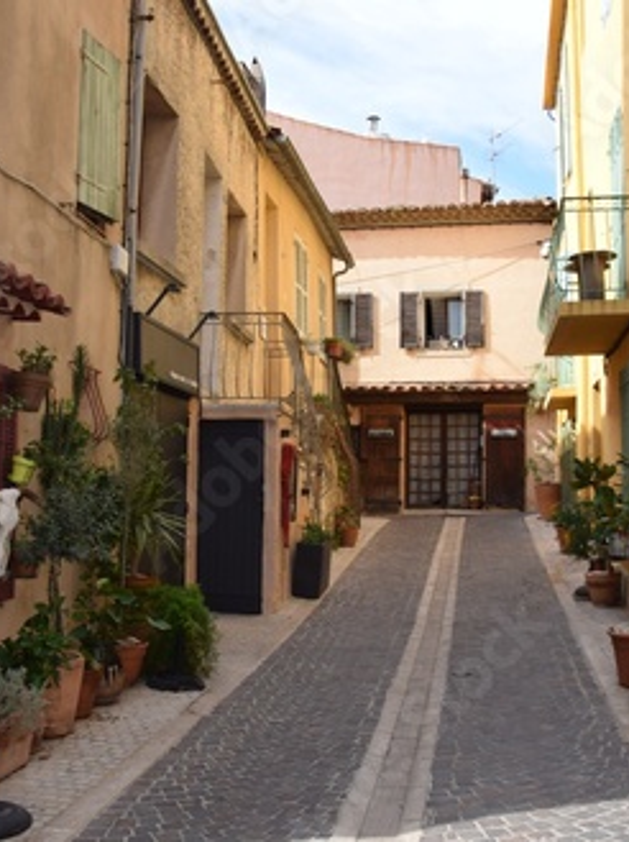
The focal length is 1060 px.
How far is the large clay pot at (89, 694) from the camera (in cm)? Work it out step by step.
Edges: (93, 667), (83, 719)
Actual size ≈ 36.4 cm
Apparent size = √((93 - 83)² + (719 - 667)²) = 53 px
Distance from the camera = focal length × actual size / apparent size = 1060 × 36.4 / 53 = 728.0 cm
